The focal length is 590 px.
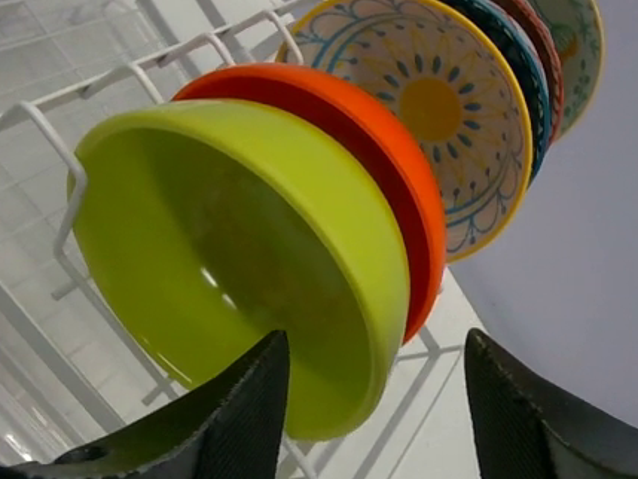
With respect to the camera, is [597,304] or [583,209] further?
[597,304]

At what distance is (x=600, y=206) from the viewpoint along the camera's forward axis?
608 mm

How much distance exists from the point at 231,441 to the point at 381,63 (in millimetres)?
215

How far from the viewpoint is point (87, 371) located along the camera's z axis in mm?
416

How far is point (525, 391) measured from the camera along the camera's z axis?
9.5cm

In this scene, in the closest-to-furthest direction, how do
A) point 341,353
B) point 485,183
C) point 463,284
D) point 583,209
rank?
point 341,353 → point 485,183 → point 583,209 → point 463,284

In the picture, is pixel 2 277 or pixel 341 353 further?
pixel 2 277

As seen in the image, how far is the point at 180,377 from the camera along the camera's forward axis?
21.3cm

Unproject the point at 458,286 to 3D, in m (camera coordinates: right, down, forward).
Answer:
(0.178, 0.060, 0.730)

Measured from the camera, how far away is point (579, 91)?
303mm

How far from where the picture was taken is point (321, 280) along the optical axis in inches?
7.38

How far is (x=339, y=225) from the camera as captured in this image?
134mm

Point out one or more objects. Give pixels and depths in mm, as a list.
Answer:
- orange bowl [377,143]: 160 mm
- orange flower [430,98]: 271 mm
- dark patterned bowl [516,48]: 225 mm
- lime-green bowl [237,247]: 207 mm

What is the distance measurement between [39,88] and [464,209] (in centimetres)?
34.4

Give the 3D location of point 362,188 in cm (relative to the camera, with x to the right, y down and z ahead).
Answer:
(1.1, -1.3, 14.8)

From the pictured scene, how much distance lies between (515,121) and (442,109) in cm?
5.9

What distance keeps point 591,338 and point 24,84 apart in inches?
25.78

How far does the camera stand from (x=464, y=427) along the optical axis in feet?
2.16
